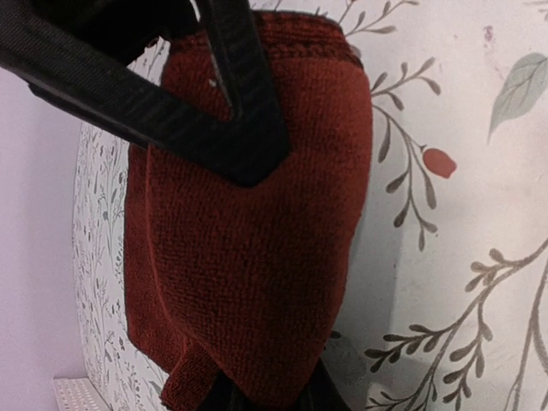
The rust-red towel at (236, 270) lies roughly 4.9 centimetres from the fingertips.
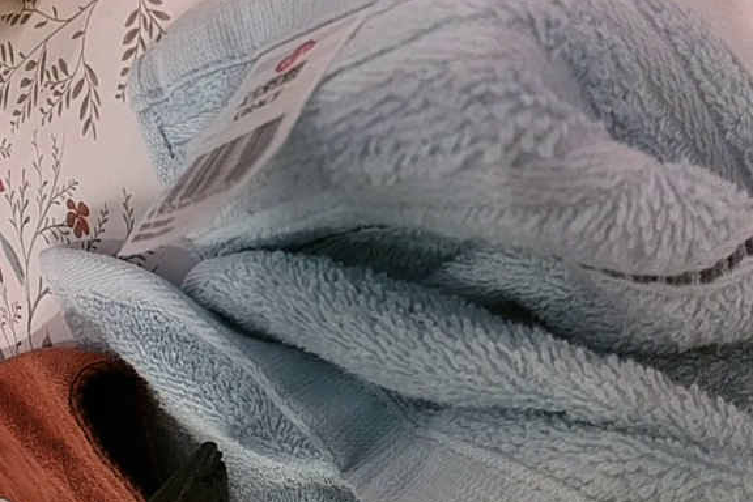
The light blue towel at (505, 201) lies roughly 7.0 centimetres from the fingertips.
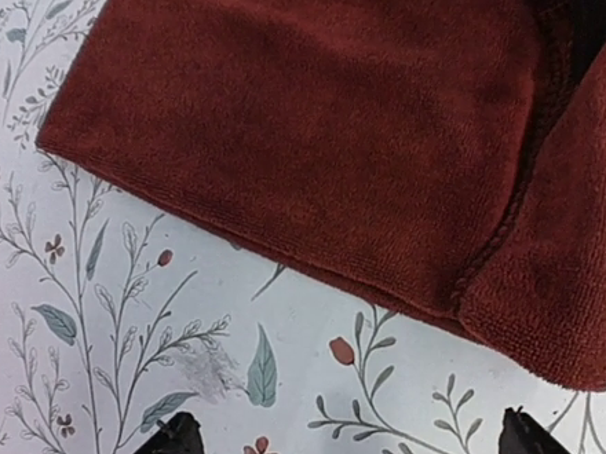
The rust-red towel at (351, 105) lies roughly 11.9 centimetres from the fingertips.
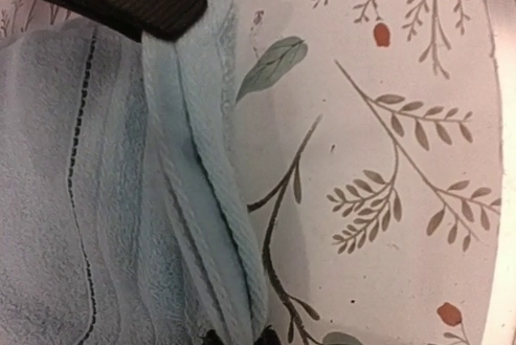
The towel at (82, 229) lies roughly 7.6 centimetres from the fingertips.
